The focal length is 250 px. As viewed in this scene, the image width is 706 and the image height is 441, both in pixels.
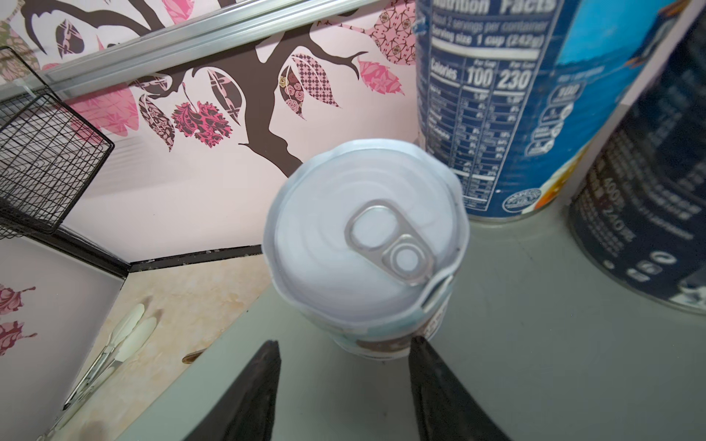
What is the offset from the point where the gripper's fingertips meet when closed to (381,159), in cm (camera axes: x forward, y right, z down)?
(1.0, 1.7, -7.0)

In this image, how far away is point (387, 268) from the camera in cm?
7.9

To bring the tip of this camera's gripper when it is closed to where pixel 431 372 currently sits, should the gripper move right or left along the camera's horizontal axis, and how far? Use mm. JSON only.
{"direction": "right", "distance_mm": 27}

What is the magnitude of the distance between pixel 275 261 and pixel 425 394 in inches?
2.53

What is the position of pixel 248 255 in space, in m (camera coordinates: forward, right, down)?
(0.620, -0.237, 0.108)

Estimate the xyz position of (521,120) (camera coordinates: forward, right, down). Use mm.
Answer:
(90, 65, -30)

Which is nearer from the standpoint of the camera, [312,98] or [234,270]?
[312,98]

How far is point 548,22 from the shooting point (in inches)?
2.64

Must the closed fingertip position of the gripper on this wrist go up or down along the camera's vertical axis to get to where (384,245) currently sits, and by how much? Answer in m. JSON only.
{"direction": "up", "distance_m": 0.039}

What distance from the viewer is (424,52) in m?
0.100

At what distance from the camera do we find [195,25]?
272 mm

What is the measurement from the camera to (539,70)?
7.6 cm

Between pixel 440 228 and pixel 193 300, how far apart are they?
0.646 meters

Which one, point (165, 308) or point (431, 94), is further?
point (165, 308)

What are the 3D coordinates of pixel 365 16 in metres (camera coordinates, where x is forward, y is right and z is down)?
(0.293, 0.027, -0.214)

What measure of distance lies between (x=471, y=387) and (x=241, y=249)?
61.7cm

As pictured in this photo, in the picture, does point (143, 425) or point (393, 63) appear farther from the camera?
point (393, 63)

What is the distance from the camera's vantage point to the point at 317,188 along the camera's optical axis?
0.340 feet

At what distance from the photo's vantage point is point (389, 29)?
30.5cm

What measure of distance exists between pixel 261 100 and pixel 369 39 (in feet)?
0.564

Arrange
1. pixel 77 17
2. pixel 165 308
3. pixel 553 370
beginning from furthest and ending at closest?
pixel 165 308
pixel 77 17
pixel 553 370

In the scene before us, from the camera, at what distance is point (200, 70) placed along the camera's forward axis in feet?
1.102

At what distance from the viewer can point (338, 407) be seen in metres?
0.111

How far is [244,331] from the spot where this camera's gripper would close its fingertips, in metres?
0.073

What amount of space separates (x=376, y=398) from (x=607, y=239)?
0.396ft

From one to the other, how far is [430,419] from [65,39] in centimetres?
49.5

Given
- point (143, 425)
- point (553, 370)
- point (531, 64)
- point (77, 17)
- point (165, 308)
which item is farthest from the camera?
point (165, 308)
